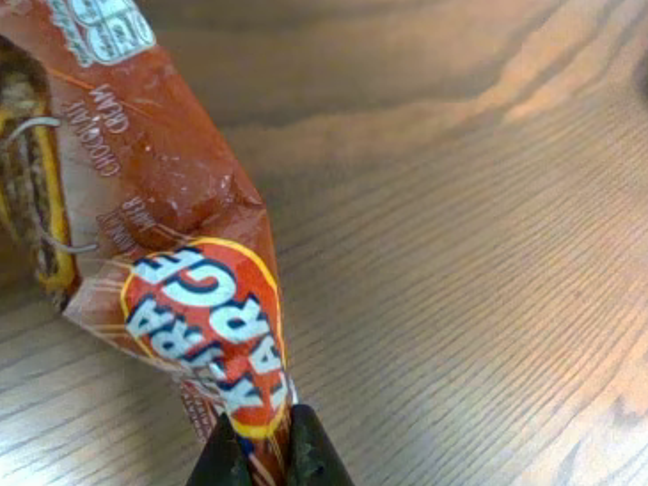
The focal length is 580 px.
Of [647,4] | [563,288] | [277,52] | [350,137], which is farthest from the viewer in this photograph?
[647,4]

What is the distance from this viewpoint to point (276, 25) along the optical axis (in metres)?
0.162

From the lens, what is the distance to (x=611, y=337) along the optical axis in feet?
1.153

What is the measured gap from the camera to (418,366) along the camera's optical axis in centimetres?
21.9

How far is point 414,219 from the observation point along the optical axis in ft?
0.696

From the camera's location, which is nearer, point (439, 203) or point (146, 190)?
point (146, 190)

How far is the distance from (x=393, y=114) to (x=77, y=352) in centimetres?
12.9

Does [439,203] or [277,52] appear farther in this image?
[439,203]

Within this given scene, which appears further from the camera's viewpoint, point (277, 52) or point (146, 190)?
point (277, 52)

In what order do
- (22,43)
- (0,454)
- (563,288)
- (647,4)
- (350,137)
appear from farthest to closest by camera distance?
(647,4) > (563,288) > (350,137) > (0,454) > (22,43)

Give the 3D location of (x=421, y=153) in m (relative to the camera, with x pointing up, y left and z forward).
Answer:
(0.032, -0.034, 0.213)

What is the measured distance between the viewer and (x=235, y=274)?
0.080m

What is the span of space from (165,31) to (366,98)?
7.5 centimetres

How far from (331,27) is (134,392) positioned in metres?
0.120

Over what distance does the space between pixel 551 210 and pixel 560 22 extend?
8.8 centimetres

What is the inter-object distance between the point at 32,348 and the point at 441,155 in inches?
6.24

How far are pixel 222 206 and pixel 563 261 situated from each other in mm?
250

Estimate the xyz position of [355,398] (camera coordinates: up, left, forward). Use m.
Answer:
(-0.052, -0.010, 0.195)

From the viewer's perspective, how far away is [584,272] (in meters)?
0.320

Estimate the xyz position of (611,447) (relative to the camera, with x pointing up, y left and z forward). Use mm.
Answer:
(-123, -171, 362)

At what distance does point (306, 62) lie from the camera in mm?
170

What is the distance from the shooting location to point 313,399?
180 millimetres

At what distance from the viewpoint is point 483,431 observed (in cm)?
25.6
